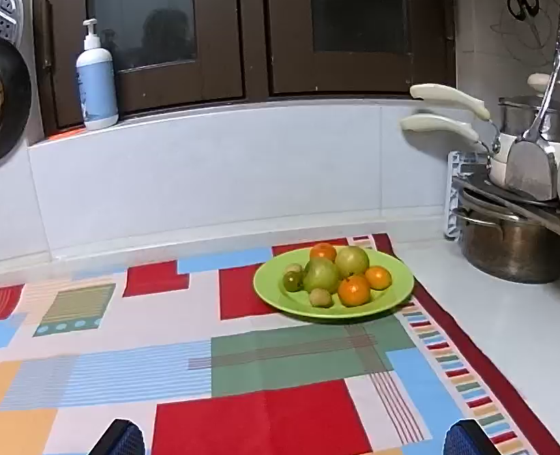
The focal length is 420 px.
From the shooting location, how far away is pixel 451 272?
0.611 meters

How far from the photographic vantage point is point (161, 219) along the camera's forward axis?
681mm

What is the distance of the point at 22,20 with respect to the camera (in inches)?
20.80

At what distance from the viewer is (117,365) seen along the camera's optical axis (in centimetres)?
43.7

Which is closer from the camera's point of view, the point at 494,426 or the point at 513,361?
the point at 494,426

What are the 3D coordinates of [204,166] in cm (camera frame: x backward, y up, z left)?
(-66.6, 10.1, 12.0)

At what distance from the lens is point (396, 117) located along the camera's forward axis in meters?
0.683

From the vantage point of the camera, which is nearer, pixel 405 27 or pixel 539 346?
pixel 539 346

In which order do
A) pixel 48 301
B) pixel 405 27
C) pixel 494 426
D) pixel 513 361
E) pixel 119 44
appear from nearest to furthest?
pixel 494 426 < pixel 513 361 < pixel 48 301 < pixel 119 44 < pixel 405 27

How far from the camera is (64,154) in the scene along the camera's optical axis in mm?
620

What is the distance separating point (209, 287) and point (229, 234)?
0.116 m

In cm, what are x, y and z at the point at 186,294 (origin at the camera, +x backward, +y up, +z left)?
(-59.2, -9.4, 13.6)

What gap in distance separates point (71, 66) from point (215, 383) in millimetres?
587

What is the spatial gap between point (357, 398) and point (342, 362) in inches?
2.31

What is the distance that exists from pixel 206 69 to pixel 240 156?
6.73 inches

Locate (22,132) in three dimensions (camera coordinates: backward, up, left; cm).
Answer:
(-59.3, 17.5, 42.2)

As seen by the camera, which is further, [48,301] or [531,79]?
[48,301]

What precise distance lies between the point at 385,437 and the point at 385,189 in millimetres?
485

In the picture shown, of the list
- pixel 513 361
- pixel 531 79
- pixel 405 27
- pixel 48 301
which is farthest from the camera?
pixel 405 27

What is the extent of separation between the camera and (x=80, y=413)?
0.358m

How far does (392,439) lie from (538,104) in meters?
0.518

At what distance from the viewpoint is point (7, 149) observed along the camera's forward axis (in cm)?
58.5

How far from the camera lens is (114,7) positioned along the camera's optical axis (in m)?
0.626
